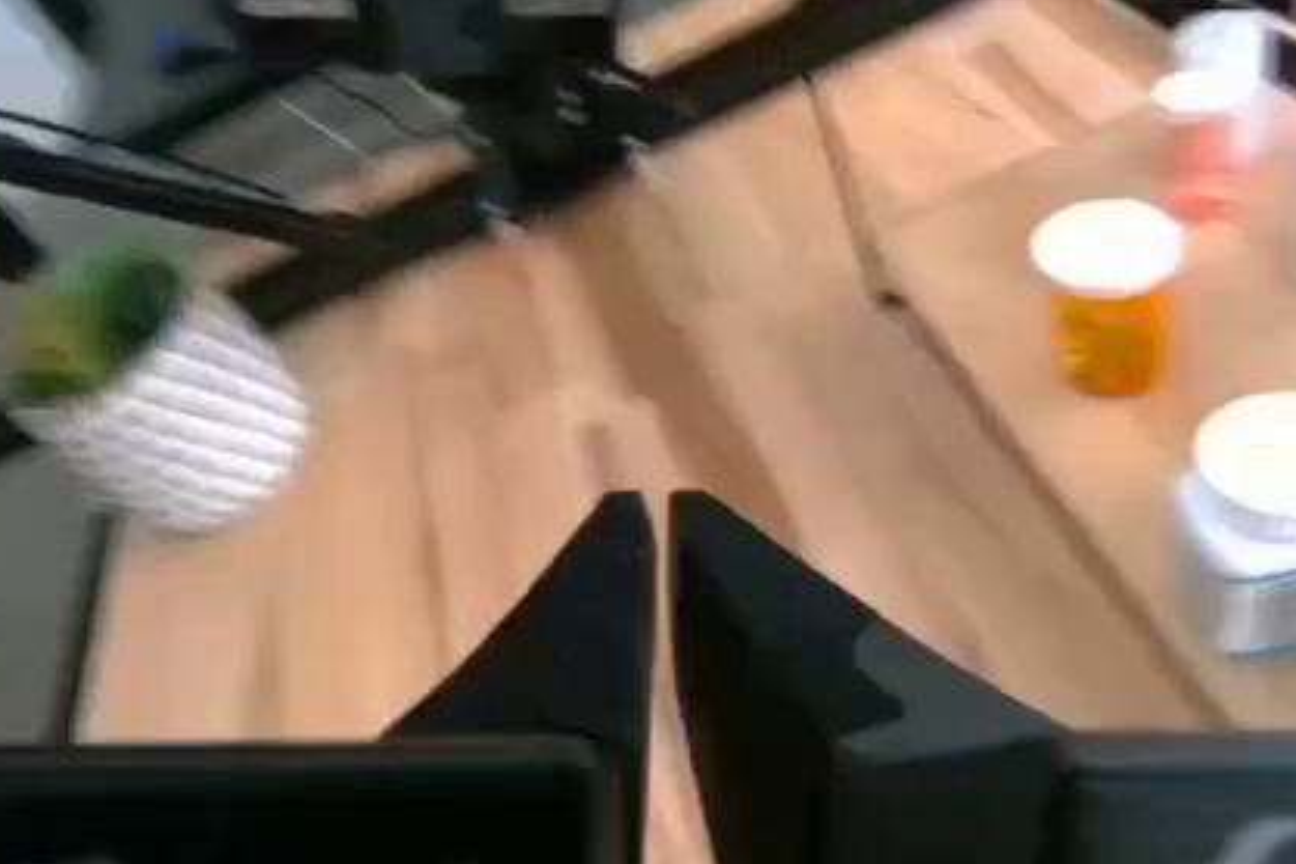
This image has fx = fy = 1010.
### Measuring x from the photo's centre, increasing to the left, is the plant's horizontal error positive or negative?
positive

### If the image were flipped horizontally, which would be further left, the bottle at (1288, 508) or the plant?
the bottle

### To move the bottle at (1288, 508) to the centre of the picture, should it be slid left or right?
left

